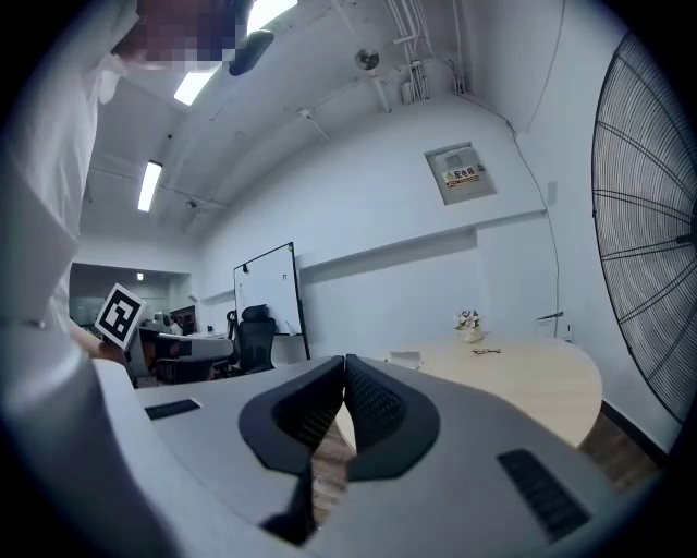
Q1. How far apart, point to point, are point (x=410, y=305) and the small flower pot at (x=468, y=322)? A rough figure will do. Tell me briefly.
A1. Estimated: 0.6 meters.

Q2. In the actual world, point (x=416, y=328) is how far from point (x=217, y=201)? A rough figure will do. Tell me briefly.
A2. Just about 3.8 meters.

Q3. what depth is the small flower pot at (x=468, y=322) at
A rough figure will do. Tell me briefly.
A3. Depth: 0.7 meters.

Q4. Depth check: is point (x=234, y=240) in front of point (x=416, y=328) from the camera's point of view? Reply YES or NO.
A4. NO.

